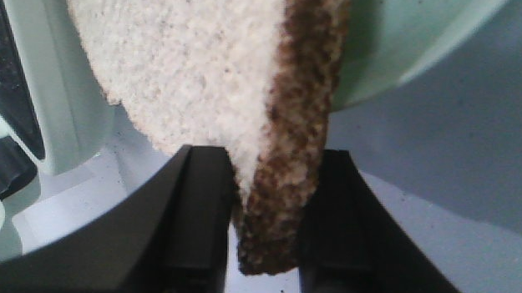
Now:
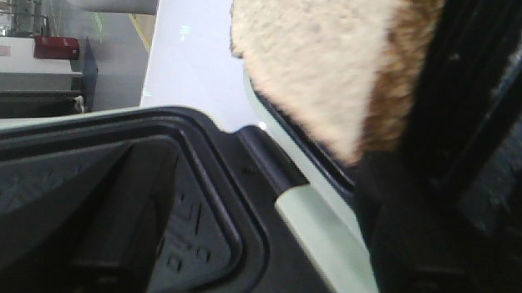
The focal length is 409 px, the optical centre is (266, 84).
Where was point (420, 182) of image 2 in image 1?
on the gripper
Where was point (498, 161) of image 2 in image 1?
out of view
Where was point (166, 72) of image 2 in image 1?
out of view
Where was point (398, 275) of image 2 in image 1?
on the gripper
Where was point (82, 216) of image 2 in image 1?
on the gripper
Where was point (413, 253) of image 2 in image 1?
on the gripper
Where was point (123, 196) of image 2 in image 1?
on the gripper
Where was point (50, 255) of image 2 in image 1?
on the gripper
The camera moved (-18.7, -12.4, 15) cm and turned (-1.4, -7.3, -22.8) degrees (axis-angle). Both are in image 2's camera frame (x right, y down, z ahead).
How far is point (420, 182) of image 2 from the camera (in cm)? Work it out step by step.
Match in image 1: it moves with the camera, so can't triangulate
Depth by eye: about 9.9 cm
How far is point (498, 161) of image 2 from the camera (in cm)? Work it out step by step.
Match in image 1: out of view, so can't triangulate
Depth by eye: about 12.7 cm
